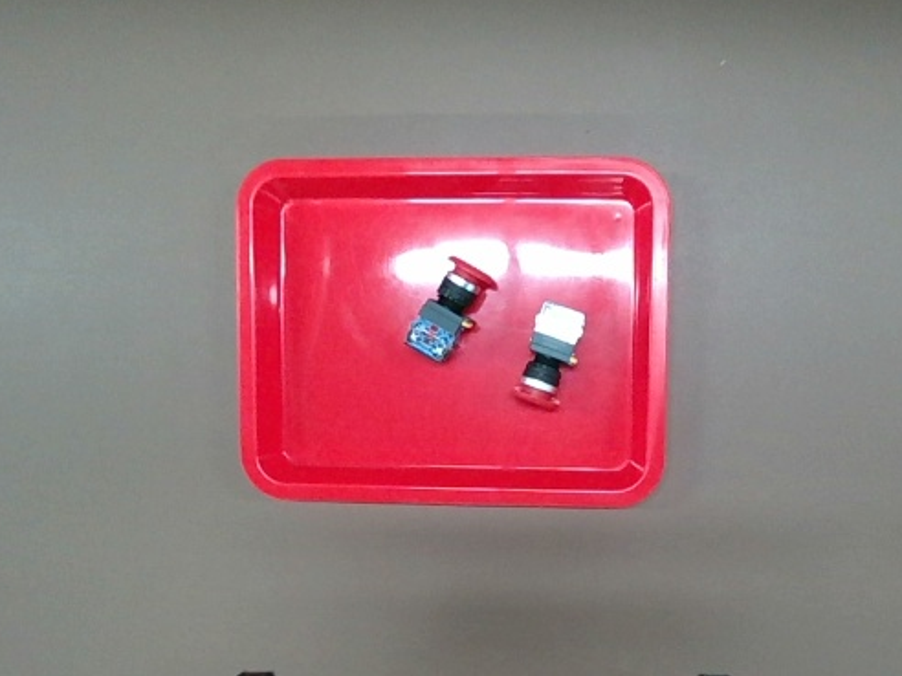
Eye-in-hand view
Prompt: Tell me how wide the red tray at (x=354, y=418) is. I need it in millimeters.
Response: 330

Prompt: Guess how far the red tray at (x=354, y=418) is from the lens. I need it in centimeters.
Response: 58.0

